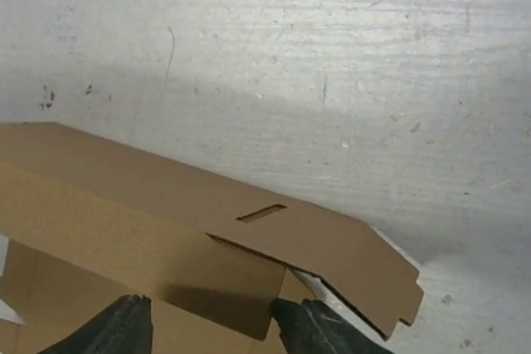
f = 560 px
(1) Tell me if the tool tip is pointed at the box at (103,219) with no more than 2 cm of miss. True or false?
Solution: False
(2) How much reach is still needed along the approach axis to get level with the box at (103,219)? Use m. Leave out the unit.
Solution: 0.023
